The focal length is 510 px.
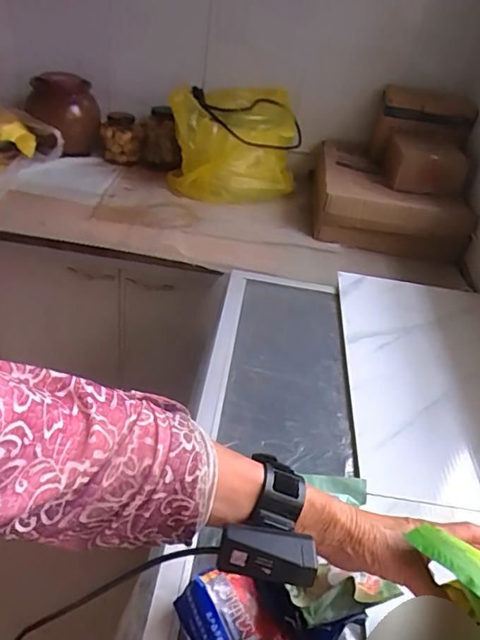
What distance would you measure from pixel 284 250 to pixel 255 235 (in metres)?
0.10

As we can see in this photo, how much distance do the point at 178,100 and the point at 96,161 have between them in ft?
1.20

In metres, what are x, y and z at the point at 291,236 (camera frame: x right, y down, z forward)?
(0.136, -0.217, 1.332)

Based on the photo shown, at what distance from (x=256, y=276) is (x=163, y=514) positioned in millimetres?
771

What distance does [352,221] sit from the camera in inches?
50.77

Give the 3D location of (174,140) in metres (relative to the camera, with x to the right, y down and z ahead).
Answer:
(-0.194, -0.534, 1.514)

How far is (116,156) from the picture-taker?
1.60 metres

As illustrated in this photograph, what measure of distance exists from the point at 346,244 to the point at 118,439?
1086mm

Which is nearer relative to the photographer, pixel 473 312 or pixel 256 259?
pixel 473 312

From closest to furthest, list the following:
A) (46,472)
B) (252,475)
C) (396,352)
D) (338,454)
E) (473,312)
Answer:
(46,472) < (252,475) < (338,454) < (396,352) < (473,312)

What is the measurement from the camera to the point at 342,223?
130.7 cm

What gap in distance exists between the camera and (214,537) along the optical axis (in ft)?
1.95

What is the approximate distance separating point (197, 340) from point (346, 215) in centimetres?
49.7

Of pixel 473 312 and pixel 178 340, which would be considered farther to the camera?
pixel 178 340

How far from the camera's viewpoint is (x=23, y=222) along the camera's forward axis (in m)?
1.26

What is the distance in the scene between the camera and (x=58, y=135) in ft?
4.80

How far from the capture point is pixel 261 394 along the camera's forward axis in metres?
0.81

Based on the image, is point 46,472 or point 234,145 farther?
point 234,145

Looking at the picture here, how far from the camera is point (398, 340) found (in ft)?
3.21

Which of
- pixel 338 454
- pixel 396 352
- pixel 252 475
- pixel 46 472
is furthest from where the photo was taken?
pixel 396 352

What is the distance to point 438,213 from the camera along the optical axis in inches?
49.30

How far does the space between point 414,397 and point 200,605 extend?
51.0 cm

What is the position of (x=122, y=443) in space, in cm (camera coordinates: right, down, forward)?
(-8.3, 8.7, 35.9)
